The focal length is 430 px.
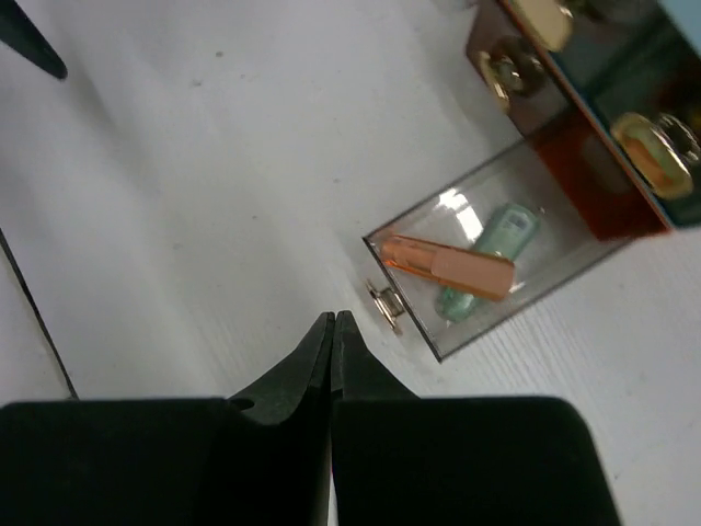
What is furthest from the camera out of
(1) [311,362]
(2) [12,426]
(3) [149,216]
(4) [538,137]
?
(3) [149,216]

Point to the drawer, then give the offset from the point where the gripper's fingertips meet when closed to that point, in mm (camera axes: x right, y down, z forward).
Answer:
[570,236], offset (151, -39, 140)

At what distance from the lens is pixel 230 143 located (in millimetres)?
311

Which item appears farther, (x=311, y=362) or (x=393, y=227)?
(x=393, y=227)

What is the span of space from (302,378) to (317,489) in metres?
0.030

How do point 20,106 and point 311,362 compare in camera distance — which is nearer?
point 311,362

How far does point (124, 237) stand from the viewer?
1.029ft

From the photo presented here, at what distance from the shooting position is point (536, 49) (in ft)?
0.738

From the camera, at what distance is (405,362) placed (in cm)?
29.4

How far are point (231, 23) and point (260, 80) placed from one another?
4.9cm

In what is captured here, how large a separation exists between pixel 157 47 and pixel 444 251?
0.847 ft

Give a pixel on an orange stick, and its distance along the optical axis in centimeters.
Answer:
(447, 264), 26.7 centimeters

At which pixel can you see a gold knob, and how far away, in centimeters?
(382,305), 29.6 centimeters

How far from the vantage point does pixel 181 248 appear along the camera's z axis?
310mm

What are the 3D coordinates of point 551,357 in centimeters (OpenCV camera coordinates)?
(13.3, 6.1, 28.7)

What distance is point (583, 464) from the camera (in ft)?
0.100

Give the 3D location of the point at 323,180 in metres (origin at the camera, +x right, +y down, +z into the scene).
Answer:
(-0.020, -0.060, 0.304)

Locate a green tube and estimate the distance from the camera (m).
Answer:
[490,248], 0.290 m

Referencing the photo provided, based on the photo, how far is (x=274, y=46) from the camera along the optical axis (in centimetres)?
31.1

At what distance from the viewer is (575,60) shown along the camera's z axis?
20.4cm

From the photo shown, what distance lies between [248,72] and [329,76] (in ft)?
0.195
